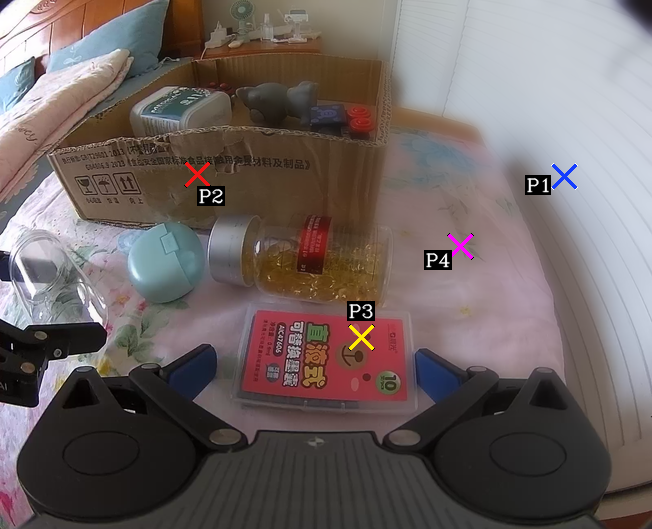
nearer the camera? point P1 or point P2 point P2
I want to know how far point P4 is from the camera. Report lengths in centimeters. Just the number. 19.7
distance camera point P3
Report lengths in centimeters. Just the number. 14.8
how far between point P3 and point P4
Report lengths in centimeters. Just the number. 10.6
